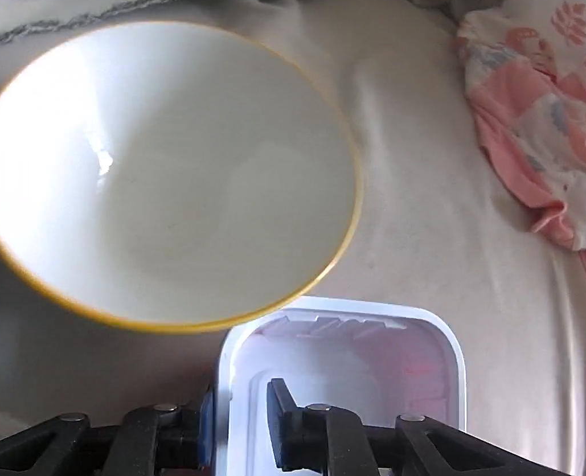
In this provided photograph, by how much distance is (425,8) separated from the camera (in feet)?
1.538

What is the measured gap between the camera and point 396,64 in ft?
1.170

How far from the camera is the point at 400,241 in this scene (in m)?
0.253

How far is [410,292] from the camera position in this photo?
9.44 inches

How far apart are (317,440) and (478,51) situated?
0.415 m

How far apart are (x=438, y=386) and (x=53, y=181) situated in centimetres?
18.3

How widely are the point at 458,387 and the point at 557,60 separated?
423 mm

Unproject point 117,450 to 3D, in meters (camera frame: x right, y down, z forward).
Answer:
(-0.034, 0.041, 0.071)

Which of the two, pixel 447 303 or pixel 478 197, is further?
pixel 478 197

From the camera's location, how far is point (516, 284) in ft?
0.932

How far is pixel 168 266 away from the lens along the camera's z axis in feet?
0.611

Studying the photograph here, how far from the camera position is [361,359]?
0.181 metres

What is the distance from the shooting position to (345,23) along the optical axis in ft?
1.204

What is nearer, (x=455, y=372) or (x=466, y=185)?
(x=455, y=372)

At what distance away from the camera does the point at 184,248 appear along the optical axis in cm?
19.4

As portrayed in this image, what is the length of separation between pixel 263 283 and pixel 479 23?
45.0 cm

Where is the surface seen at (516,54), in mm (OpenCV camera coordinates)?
(231, -190, 364)

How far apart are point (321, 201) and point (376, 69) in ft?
0.709

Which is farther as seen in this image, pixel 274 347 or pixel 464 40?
pixel 464 40

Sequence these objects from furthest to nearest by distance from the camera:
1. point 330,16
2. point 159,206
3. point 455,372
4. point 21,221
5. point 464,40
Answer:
1. point 464,40
2. point 330,16
3. point 159,206
4. point 455,372
5. point 21,221

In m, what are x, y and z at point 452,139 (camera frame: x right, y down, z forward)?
(0.133, -0.083, 0.331)

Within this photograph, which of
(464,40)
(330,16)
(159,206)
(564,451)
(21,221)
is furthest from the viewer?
(464,40)

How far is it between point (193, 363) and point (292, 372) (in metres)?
0.045
